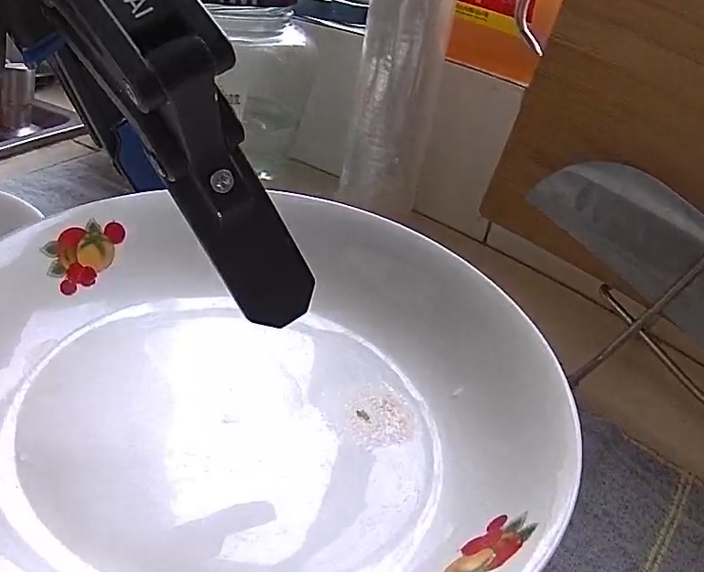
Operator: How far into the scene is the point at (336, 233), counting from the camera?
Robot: 21.5cm.
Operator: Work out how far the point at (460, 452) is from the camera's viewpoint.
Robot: 16.5cm.
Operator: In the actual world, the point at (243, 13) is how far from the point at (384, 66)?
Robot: 9.2cm.
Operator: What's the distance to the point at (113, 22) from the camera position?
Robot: 11.0cm.
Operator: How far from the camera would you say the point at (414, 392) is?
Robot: 18.6cm.
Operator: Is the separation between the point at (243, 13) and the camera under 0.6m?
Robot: Yes.
